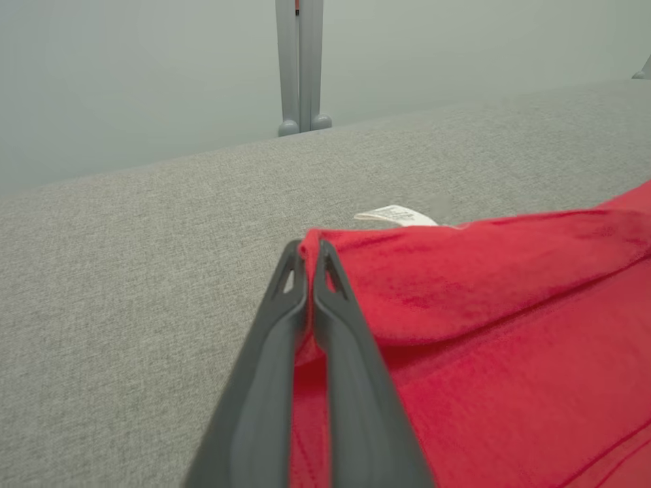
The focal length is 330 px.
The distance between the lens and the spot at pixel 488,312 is 16.0 centimetres.
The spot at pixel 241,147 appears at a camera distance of 31.5 centimetres.
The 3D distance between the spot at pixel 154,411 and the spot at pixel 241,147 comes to 24.4 centimetres.
